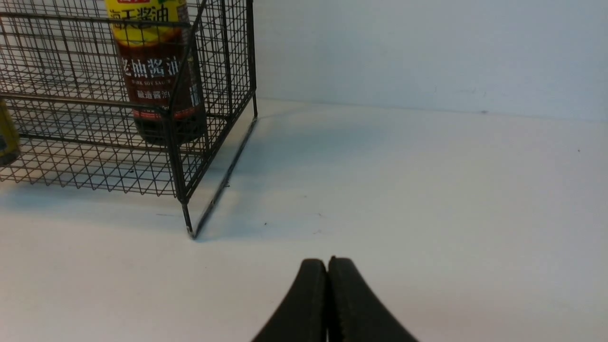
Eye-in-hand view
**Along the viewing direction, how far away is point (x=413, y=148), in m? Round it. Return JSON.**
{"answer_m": 0.50}

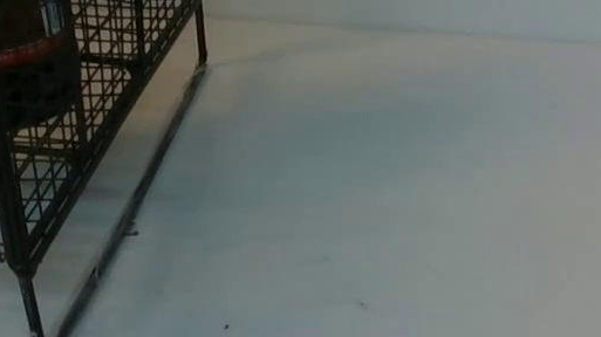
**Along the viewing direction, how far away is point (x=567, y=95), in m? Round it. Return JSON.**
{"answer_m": 0.53}

